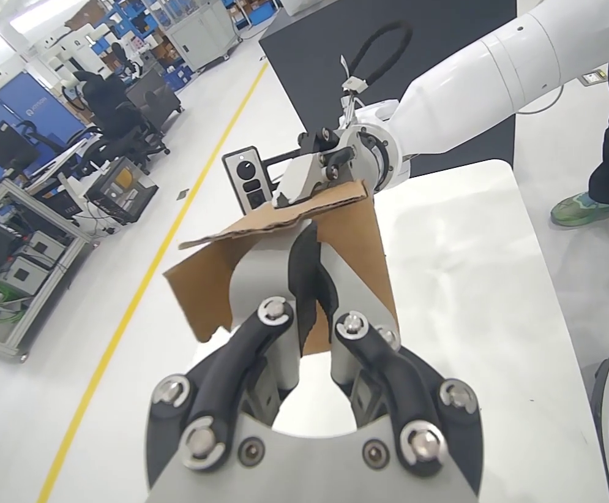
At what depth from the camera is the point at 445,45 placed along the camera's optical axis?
0.82 m

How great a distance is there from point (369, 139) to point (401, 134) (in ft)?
0.18

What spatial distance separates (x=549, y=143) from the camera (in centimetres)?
123.9

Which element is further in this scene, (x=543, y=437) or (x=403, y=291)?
(x=403, y=291)

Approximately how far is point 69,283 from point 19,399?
1034 millimetres

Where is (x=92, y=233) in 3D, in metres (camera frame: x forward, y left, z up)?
(2.938, 2.148, 0.179)

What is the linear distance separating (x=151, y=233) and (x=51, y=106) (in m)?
6.17

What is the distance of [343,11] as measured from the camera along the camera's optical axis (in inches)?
31.67

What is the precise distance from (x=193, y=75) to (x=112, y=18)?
7.821 feet

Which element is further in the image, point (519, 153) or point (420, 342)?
point (519, 153)

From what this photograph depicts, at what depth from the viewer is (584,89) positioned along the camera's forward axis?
130.0 cm

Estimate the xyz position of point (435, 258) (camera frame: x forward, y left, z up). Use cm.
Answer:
(45.5, -20.7, -1.1)

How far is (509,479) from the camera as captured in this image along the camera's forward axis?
0.912 ft

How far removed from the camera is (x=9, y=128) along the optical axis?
2184 millimetres

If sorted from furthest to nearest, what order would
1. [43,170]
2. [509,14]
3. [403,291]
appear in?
1. [43,170]
2. [509,14]
3. [403,291]

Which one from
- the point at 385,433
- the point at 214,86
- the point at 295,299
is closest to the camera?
the point at 385,433

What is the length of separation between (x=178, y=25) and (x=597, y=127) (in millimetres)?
6064

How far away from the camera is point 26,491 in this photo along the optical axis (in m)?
1.48

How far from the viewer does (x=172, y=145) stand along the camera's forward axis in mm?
3608

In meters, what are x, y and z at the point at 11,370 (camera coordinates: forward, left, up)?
(2.285, 2.395, -0.971)

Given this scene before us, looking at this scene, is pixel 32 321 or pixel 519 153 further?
pixel 32 321

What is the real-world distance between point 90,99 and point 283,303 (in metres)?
4.42

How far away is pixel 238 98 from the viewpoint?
11.427 ft
